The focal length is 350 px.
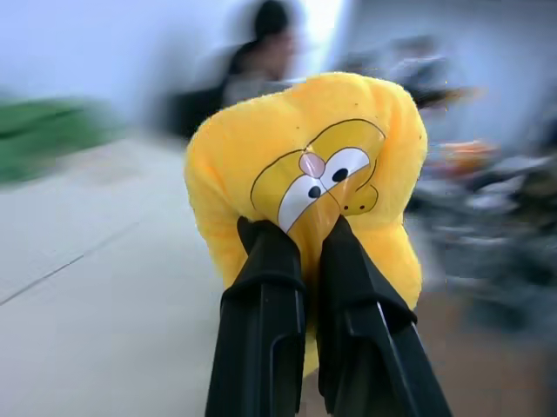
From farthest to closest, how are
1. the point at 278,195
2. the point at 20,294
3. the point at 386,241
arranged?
the point at 20,294, the point at 386,241, the point at 278,195

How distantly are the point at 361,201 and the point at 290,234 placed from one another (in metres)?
0.028

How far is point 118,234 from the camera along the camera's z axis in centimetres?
37.9

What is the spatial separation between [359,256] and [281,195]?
0.023 meters

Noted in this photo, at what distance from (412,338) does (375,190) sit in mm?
45

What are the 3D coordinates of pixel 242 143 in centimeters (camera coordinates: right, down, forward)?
(-0.9, -1.7, 8.5)

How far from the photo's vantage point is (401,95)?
0.095 meters

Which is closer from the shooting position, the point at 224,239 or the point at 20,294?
the point at 224,239

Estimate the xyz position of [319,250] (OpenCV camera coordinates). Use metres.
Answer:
(0.009, 0.009, 0.077)

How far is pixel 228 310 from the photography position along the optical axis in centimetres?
6.4

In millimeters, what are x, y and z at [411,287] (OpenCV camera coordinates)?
(45, 26, 114)

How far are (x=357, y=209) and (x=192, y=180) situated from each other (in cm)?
4.7

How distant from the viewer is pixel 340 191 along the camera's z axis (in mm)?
86

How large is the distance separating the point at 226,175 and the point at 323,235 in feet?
0.095

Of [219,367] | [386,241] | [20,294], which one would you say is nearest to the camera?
[219,367]

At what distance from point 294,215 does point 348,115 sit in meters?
0.030

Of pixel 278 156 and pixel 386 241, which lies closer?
pixel 278 156

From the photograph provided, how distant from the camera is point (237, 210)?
0.090 meters

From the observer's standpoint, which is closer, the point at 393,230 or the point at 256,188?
the point at 256,188

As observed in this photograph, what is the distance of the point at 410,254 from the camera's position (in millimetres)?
116

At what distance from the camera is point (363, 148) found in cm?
8.7

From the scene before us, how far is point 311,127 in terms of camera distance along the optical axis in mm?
85

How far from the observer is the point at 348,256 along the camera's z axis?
0.069 meters
